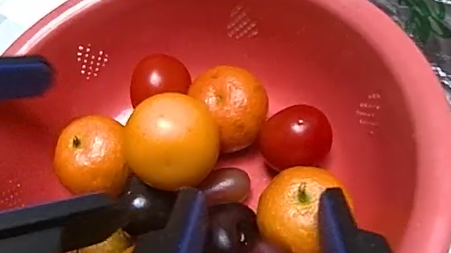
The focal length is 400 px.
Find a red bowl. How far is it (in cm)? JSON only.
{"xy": [315, 41], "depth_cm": 17.9}
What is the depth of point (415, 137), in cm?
12.8
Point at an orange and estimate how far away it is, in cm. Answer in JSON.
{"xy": [169, 136], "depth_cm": 14.0}
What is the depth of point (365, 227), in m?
0.136
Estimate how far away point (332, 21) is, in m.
0.168
